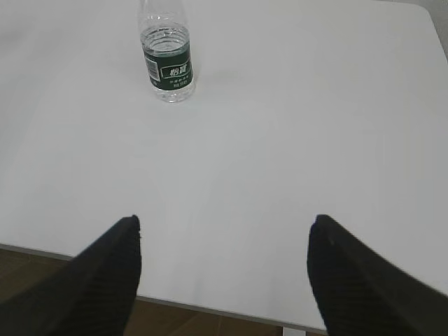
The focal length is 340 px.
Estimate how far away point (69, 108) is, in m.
0.463
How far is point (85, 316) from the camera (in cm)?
7.7
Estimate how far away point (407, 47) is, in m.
0.560
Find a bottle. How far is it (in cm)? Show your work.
Location: (166, 52)
Endpoints: (143, 52), (189, 48)
Span in pixels = sqrt((189 - 143)**2 + (52 - 48)**2) = 46 px
Real span ~ 5.8 cm
Distance = focal length * real span / span in pixels = 340 * 5.8 / 46 = 42.9 cm
